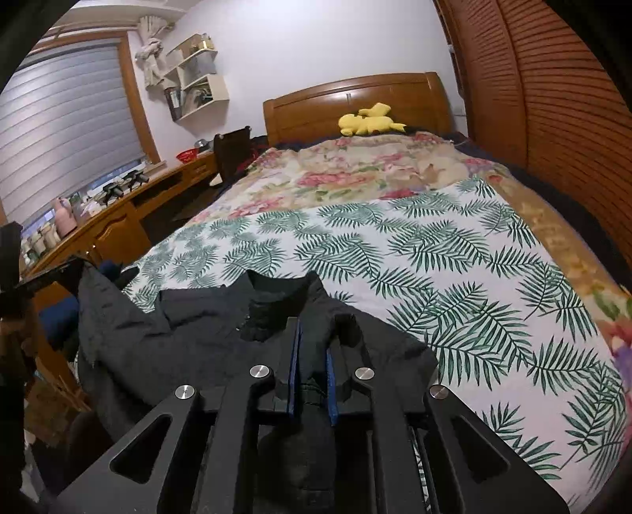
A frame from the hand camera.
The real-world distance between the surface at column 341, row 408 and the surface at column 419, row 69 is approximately 217 cm.
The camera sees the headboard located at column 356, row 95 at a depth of 153 cm.
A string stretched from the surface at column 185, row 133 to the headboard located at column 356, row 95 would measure 169 cm.
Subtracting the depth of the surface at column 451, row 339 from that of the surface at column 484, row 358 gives -5 cm.
